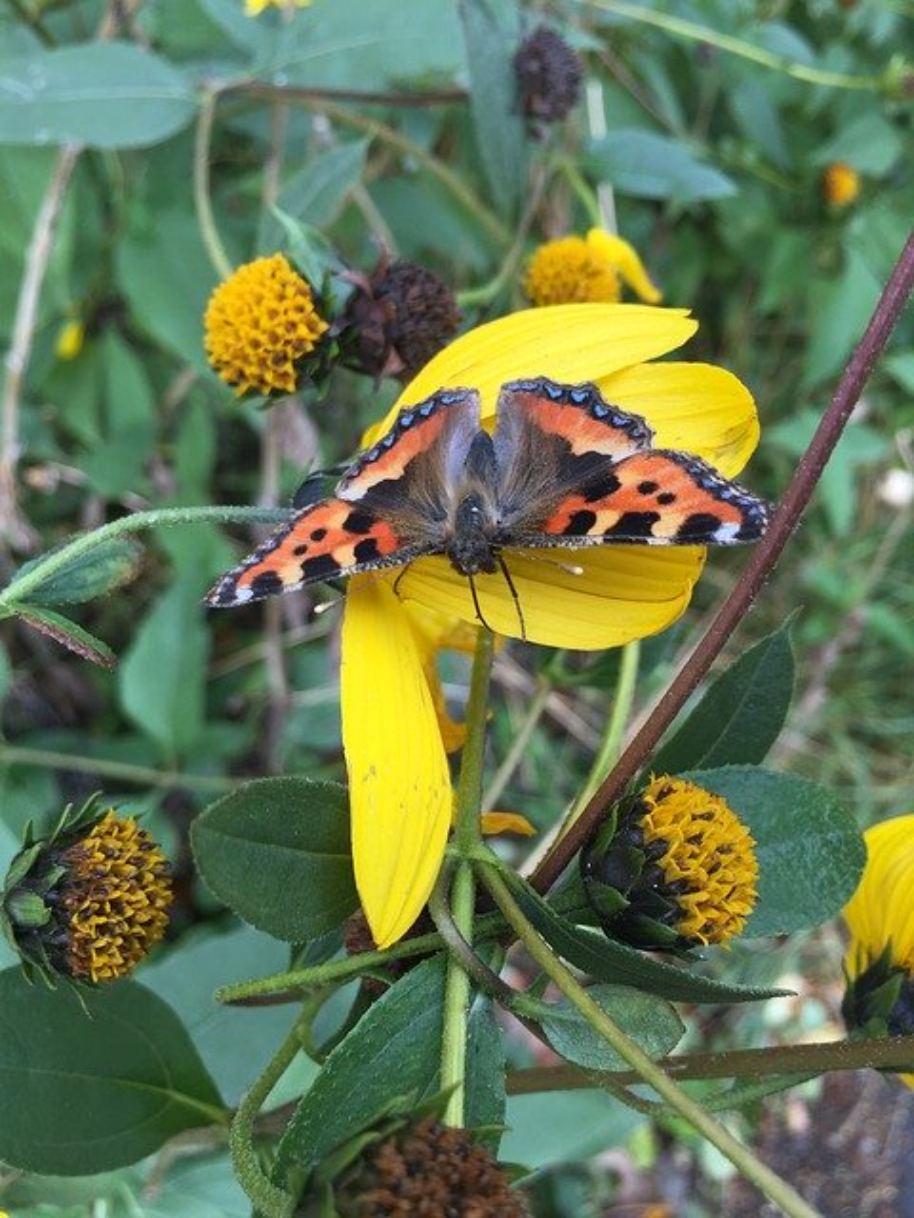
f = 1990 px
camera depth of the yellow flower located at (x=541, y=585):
0.190 metres
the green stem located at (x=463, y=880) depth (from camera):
0.170 metres
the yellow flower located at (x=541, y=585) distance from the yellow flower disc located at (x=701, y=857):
0.032 metres
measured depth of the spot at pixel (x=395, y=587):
0.189 metres
